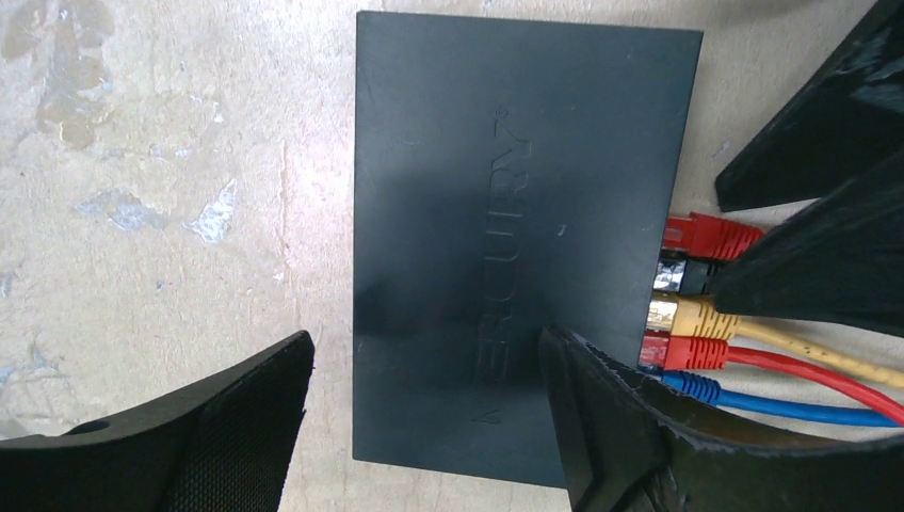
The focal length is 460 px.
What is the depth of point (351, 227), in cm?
17.8
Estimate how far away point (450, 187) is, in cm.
14.5
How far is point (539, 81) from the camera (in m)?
0.134
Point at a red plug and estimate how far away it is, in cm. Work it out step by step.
Position in the image: (710, 237)
Edges: (708, 257), (716, 217)
Size in the image = sqrt((716 - 708)^2 + (257 - 217)^2) = 41 px
True size: about 1.3 cm
Distance from the camera = focal length * true size / size in the image = 460 * 1.3 / 41 = 14.6 cm
